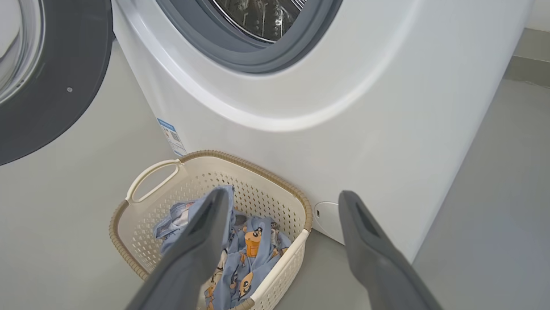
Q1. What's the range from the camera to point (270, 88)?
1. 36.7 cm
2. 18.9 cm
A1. 1. 36.7 cm

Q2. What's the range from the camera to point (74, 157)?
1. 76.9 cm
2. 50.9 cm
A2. 1. 76.9 cm

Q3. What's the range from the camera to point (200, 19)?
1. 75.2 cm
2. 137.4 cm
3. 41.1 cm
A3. 3. 41.1 cm

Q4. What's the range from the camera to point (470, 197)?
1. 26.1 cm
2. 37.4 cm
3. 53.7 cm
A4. 3. 53.7 cm

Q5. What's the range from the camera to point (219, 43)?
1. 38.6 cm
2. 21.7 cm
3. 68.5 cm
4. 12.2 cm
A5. 1. 38.6 cm

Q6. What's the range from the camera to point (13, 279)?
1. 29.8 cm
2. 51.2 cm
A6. 2. 51.2 cm

